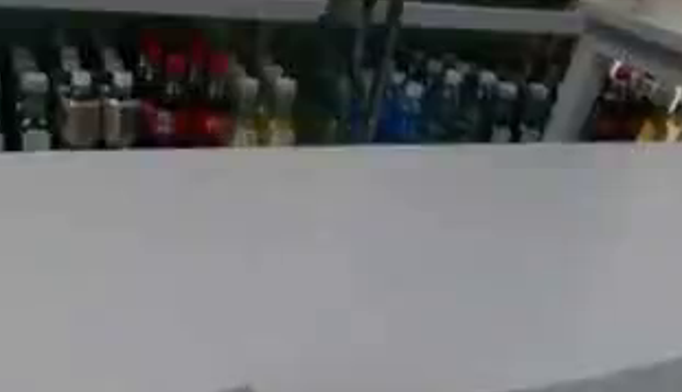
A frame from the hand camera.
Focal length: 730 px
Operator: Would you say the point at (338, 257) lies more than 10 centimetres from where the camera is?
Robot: Yes.
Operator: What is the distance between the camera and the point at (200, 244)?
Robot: Looking through the camera, the point at (200, 244) is about 31 centimetres away.
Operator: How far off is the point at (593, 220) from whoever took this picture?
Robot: From where the picture was taken, the point at (593, 220) is about 44 centimetres away.
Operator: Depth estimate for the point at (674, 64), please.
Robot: Along the camera's viewing axis, the point at (674, 64) is 117 centimetres out.
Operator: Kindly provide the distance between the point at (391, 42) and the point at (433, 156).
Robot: The 3D distance between the point at (391, 42) and the point at (433, 156) comes to 77 centimetres.
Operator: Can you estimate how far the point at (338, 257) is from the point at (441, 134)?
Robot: The point at (338, 257) lies at a distance from the point at (441, 134) of about 119 centimetres.
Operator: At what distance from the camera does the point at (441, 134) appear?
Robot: Relative to the camera, the point at (441, 134) sits at a depth of 149 centimetres.
